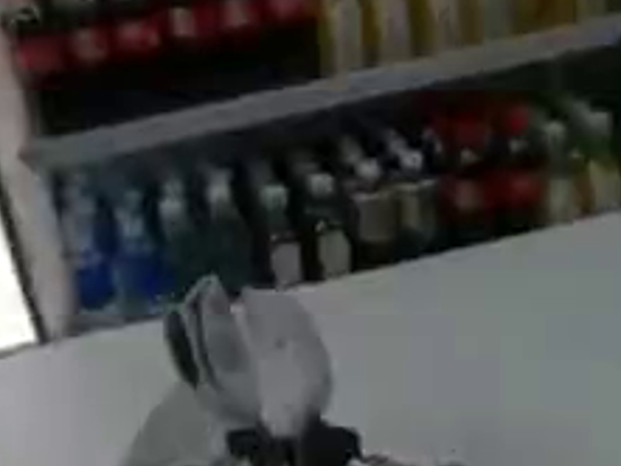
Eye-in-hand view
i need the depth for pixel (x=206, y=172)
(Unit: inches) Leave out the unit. 55.8
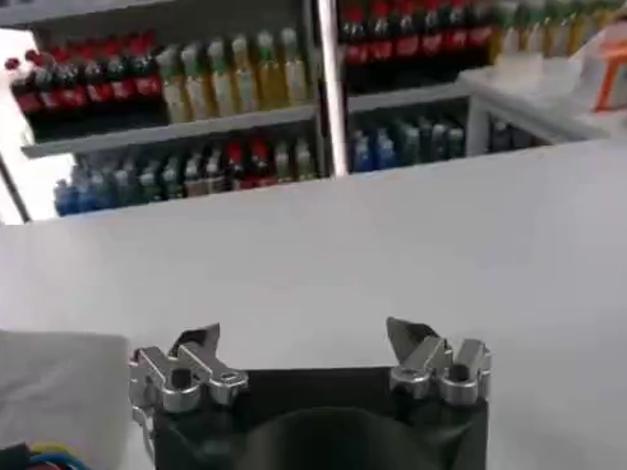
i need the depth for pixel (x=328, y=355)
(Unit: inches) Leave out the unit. 11.7
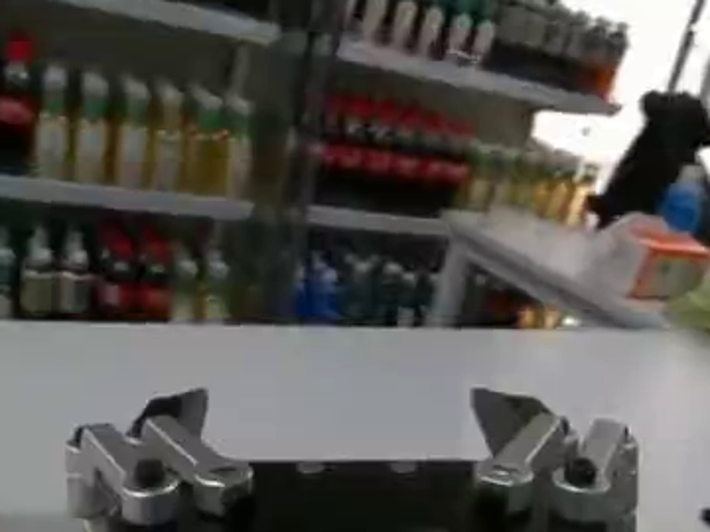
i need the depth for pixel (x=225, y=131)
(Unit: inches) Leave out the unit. 50.4
